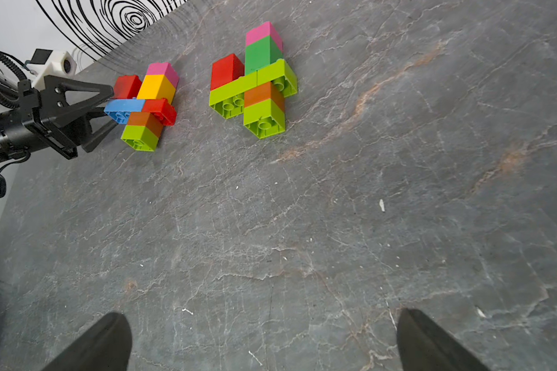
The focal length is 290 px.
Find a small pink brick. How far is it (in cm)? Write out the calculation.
Location: (158, 69)
Edges: (150, 65), (178, 78)
Size in the image = √((178 - 150)² + (78 - 65)²) = 31 px
True size ≈ 4.4 cm
Depth = focal length × true size / size in the image = 290 × 4.4 / 31 = 41.2 cm
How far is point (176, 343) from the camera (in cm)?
27.8
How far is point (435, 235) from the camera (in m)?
0.198
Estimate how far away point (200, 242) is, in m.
0.305
